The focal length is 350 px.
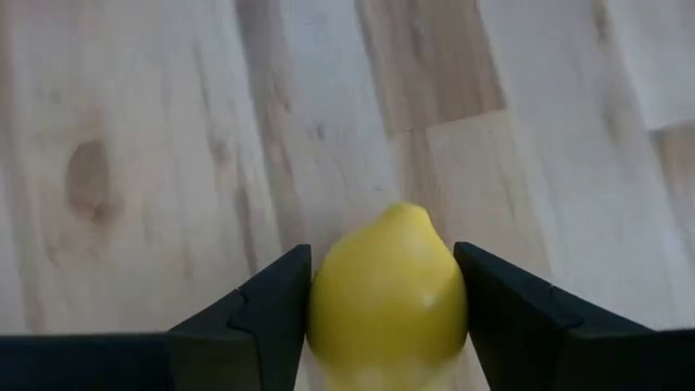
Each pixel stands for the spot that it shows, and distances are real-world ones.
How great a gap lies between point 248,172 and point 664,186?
144mm

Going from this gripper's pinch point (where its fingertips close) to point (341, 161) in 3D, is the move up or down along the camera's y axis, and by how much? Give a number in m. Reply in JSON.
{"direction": "up", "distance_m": 0.031}

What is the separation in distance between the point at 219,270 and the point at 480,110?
0.353ft

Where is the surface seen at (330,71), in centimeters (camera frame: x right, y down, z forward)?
(-0.9, -4.5, 12.8)

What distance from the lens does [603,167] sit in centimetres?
12.0

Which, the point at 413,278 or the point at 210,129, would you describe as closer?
the point at 413,278

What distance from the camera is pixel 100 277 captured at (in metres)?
0.124

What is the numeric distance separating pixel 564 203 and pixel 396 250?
0.071 m

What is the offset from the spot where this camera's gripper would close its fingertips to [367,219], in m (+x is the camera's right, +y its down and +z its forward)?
(-0.006, -0.010, 0.013)

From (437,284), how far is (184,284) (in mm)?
89

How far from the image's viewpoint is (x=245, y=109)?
5.05 inches

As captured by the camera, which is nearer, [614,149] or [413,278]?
[413,278]

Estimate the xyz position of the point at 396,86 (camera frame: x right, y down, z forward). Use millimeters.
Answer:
(15, -39, 127)

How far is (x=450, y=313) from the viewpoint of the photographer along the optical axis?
83 millimetres

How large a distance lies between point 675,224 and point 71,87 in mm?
222

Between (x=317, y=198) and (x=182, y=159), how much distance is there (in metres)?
0.052

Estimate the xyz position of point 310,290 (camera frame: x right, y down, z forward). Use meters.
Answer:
(-0.012, 0.025, 0.093)

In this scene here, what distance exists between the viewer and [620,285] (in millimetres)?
116

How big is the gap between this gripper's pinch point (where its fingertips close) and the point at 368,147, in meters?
0.039

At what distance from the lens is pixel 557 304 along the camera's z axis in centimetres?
6.6

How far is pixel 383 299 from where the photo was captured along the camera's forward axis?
0.262 ft

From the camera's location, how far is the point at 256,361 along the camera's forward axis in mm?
60

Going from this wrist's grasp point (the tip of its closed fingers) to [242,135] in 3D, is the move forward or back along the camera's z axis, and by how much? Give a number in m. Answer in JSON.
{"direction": "forward", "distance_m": 0.018}

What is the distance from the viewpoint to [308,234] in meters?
0.122

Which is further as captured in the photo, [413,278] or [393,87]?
[393,87]
